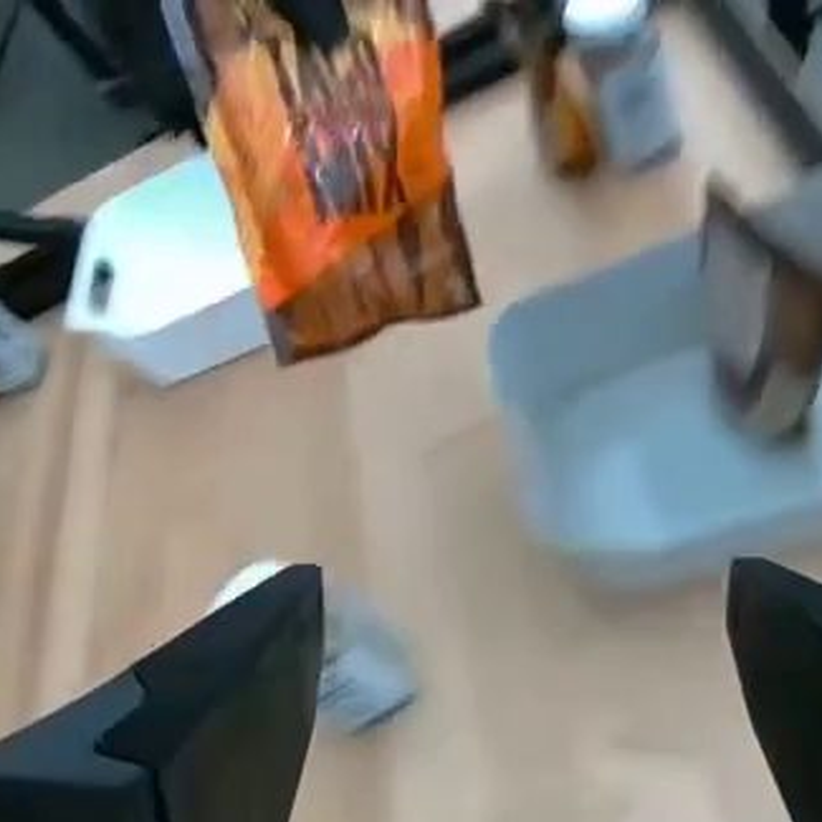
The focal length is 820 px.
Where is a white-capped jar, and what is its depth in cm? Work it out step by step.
Position in the image: (625, 117)
Edge pixels: (593, 88), (662, 65)
Size in pixels = √((662 − 593)² + (88 − 65)²) = 73 px
Physical size ≈ 4.1 cm
Depth = focal length × physical size / size in pixels = 820 × 4.1 / 73 = 46.1 cm
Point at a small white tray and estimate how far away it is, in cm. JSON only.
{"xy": [658, 494], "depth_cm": 40.3}
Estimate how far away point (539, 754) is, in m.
0.365
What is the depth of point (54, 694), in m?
0.502
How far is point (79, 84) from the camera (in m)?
3.029
